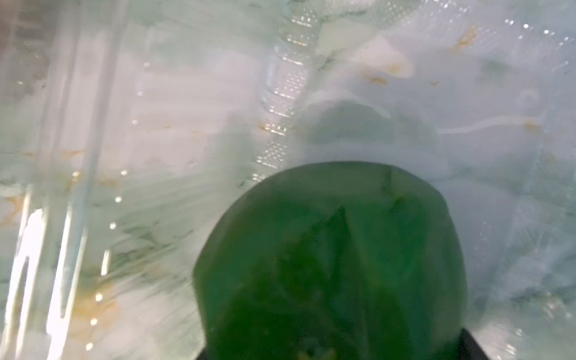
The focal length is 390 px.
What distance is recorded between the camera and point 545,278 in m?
0.12

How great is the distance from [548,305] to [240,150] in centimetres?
11.2

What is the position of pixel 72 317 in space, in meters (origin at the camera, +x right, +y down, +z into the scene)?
(-0.083, 0.049, 0.168)

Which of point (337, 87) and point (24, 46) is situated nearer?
point (337, 87)

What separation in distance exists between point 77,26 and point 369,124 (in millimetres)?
116

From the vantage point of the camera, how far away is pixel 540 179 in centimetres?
11.5

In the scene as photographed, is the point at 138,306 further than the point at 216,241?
Yes

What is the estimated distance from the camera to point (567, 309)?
0.12 meters

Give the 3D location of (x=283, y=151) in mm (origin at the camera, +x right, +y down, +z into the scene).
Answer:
(0, -10, 135)

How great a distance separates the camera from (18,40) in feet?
0.52

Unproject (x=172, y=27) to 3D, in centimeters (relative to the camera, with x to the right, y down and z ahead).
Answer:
(-4.1, -5.3, 14.0)

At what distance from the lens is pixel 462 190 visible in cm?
12.2

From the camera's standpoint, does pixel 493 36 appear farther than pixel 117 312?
No

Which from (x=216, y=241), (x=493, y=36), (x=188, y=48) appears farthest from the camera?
(x=188, y=48)

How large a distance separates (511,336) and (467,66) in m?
0.08

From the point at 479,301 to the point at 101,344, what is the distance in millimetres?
142

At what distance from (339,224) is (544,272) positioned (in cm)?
8.4

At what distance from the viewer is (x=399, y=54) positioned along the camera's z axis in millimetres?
121

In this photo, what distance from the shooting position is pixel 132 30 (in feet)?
0.47

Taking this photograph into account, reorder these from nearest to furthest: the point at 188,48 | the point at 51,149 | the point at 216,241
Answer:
1. the point at 216,241
2. the point at 188,48
3. the point at 51,149

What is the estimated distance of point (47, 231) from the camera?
16.6 cm

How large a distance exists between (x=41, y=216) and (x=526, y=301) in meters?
0.18

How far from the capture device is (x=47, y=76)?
0.16 metres
